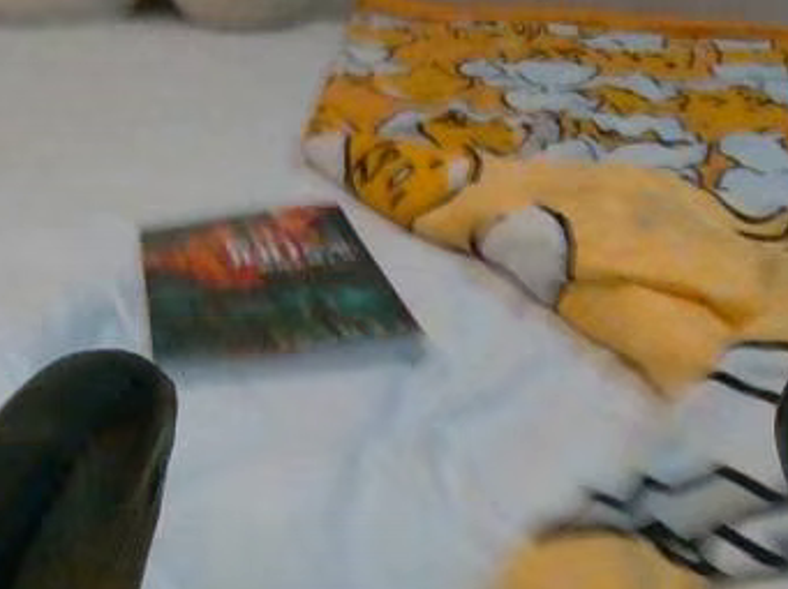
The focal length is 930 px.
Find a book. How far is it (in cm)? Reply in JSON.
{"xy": [273, 282], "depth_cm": 55.1}
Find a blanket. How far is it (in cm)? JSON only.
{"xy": [712, 292], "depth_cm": 48.8}
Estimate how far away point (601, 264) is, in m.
0.519
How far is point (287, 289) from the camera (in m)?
0.542
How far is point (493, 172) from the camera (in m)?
0.665
